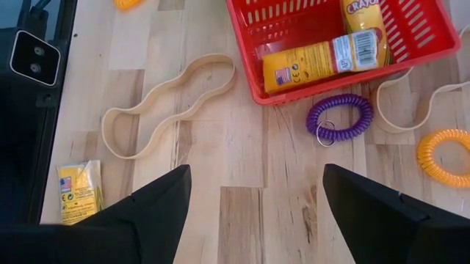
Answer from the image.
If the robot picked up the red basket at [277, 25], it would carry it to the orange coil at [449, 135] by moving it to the right in the frame.
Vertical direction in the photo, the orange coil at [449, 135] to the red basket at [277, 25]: up.
